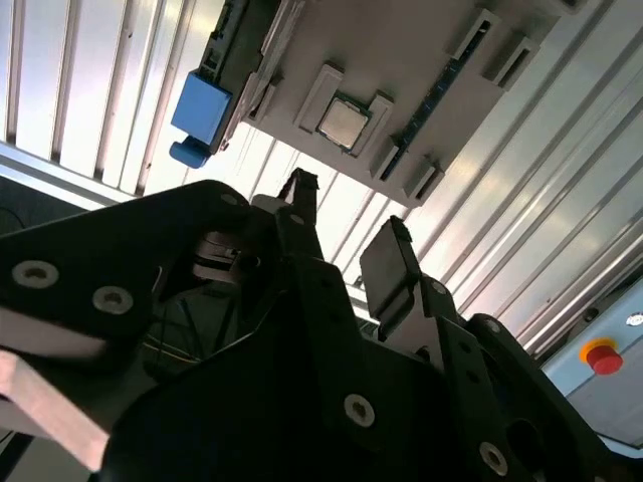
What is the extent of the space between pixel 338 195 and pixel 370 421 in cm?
32.0

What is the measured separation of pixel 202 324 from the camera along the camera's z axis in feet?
4.917

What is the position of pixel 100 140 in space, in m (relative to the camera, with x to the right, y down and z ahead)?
(-0.200, -0.089, 0.359)

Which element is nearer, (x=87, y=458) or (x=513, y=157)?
(x=87, y=458)

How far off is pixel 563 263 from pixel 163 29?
431 mm

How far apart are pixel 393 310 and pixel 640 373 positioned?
0.466 metres

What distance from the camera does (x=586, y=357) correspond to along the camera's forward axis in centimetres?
40.8

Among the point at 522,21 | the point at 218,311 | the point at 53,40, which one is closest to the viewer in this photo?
the point at 522,21

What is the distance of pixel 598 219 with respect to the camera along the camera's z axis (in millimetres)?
380

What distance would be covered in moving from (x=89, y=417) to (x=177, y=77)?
32.2 cm

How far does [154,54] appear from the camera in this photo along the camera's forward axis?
32.0cm

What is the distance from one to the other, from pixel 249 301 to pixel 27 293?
0.177 ft

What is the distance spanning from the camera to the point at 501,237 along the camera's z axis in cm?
39.4

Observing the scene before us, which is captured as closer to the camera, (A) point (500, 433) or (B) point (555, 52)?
(A) point (500, 433)

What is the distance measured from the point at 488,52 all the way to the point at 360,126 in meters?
0.111

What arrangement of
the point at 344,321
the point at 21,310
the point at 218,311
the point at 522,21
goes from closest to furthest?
the point at 21,310
the point at 344,321
the point at 522,21
the point at 218,311

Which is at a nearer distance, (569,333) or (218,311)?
(569,333)

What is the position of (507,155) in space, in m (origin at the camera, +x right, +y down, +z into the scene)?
(0.166, -0.074, 0.351)

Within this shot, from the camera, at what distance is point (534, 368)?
0.109 m

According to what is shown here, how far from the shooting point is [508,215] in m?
0.381

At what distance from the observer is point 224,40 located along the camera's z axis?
17.1cm

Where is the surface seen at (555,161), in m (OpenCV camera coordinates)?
(0.210, -0.069, 0.352)

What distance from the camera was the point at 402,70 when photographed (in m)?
0.310
